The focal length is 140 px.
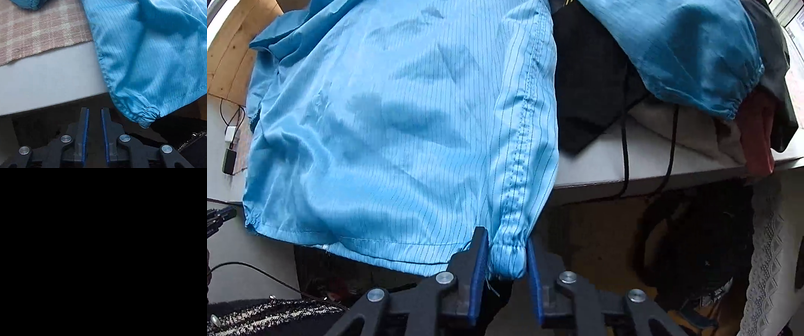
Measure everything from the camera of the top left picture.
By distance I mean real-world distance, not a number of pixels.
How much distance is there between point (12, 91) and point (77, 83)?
101 millimetres

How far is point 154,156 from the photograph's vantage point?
0.066m

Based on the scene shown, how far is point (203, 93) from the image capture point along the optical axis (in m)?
0.204

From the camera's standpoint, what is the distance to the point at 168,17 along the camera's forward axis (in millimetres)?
200

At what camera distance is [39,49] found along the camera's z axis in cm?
18.4

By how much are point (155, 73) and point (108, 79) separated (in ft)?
0.238

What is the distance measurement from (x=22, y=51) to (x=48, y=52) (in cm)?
4.5

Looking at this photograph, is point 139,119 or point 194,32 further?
point 194,32

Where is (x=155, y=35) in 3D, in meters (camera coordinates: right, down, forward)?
(0.088, -0.079, 0.206)

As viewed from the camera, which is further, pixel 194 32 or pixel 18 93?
pixel 194 32

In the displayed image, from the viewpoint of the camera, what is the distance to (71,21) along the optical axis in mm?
198

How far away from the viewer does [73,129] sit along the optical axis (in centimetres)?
8.8

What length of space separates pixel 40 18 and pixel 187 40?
0.270 meters

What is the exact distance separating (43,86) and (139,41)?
155 millimetres

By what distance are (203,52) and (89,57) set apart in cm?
22.3

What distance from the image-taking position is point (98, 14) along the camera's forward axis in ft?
0.595

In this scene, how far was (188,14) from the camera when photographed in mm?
209

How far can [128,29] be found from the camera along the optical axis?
184 millimetres

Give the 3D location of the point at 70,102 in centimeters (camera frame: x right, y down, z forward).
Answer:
(-4.6, 2.5, 18.5)

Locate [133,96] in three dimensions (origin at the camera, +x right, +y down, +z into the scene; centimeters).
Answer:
(4.0, 1.6, 17.7)
